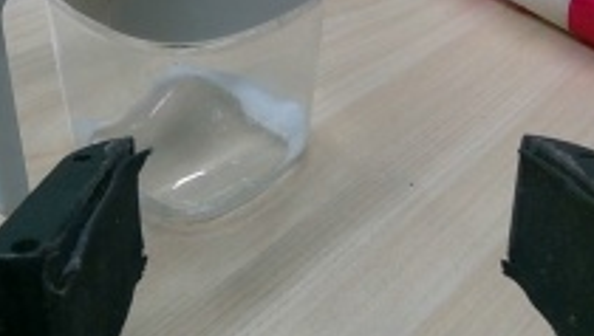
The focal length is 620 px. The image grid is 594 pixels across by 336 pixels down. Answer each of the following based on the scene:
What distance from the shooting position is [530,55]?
29.6 cm

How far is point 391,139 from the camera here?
237 millimetres

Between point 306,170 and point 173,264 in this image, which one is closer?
point 173,264

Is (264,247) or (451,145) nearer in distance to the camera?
(264,247)

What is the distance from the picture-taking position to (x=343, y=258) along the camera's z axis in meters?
0.19

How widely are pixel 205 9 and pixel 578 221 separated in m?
0.10

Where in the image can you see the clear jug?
[196, 49]

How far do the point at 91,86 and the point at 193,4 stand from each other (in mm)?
52

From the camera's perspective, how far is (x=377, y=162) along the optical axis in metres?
0.23

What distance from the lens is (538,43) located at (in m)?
0.30

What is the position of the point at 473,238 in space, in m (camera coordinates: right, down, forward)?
(0.057, 0.023, 0.202)

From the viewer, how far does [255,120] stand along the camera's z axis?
0.18m

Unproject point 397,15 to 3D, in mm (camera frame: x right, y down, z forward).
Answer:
(52, -79, 316)

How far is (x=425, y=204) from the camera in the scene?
0.21 metres

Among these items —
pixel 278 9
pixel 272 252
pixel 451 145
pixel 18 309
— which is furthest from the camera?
pixel 451 145

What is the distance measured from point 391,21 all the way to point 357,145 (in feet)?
0.35

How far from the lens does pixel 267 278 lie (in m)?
0.18

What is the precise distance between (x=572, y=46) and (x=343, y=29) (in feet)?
0.38
